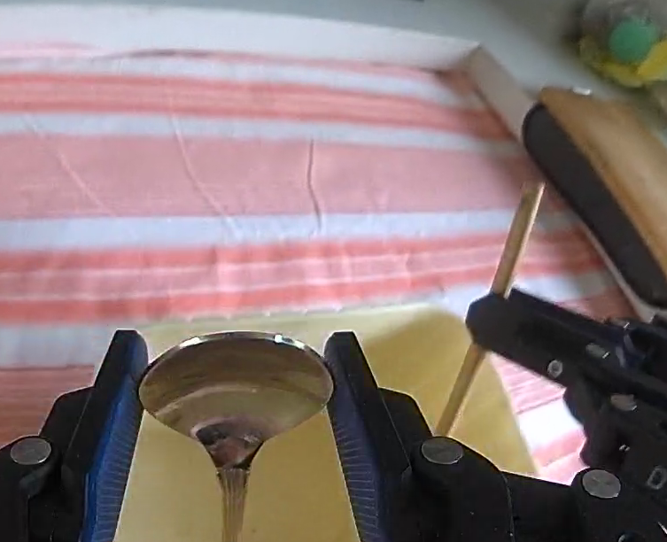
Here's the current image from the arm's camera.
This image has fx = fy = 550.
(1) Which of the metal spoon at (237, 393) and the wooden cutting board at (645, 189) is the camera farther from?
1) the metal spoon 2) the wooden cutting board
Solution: 2
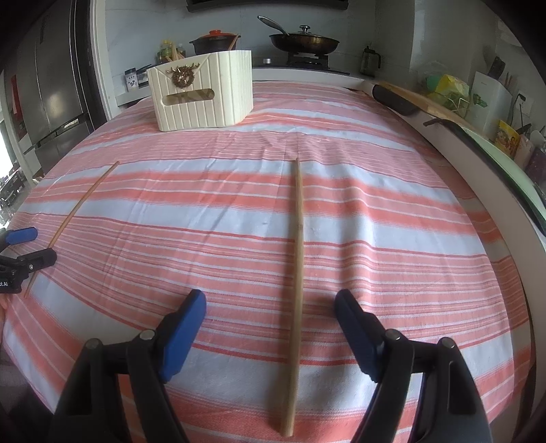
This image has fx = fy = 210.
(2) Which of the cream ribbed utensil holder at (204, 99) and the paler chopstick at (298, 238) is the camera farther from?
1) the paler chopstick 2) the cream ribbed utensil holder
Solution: 2
